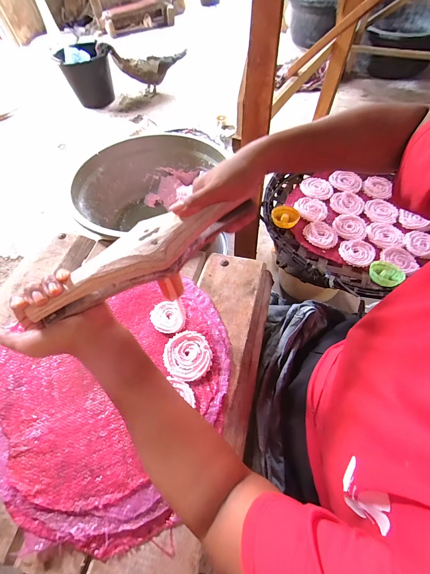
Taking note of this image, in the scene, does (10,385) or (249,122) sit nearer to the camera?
(10,385)

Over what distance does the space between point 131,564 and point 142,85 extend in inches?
87.75

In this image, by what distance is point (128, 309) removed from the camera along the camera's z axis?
482 mm

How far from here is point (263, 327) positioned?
0.49 metres

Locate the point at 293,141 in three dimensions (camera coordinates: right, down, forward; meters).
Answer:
(0.095, -0.175, 0.319)

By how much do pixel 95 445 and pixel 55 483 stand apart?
0.06 metres

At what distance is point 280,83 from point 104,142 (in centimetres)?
116.0

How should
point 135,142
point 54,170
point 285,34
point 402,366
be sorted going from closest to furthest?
point 402,366, point 135,142, point 54,170, point 285,34

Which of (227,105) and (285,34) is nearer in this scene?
(227,105)

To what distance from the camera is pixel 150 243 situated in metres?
0.29

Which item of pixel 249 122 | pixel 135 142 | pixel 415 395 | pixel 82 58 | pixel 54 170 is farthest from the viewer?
pixel 82 58

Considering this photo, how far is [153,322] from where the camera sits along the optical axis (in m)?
0.46

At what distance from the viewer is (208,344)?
43.5 centimetres

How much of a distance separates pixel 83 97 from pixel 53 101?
8.18 inches

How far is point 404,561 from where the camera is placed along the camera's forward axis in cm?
14.8

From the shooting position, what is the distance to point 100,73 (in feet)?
5.21

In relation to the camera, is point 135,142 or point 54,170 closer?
point 135,142

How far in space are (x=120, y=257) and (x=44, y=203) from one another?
1.12 meters

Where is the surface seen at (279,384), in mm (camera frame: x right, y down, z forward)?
(111, 168, 453)

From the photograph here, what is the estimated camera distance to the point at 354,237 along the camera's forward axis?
0.59m

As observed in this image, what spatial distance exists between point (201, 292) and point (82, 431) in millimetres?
285

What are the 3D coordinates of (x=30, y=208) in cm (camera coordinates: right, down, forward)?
(-79.9, -34.1, 114.1)

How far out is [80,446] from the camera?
364 mm
